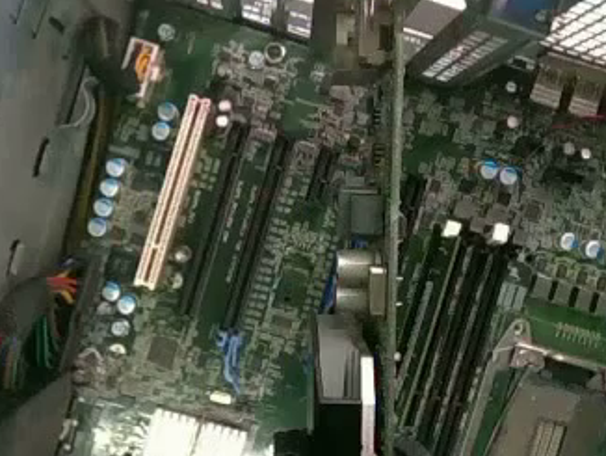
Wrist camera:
### What distance is the spot at pixel (32, 360) from the camera at?
A) 593 mm B) 330 mm C) 1066 mm D) 1916 mm
B

### What's the distance to the spot at pixel (526, 129) from the camera position?
A) 190 mm B) 364 mm
B

### Determine whether the spot at pixel (67, 209) is located at a distance greater than 100 mm from the camera.
A) Yes B) No
A

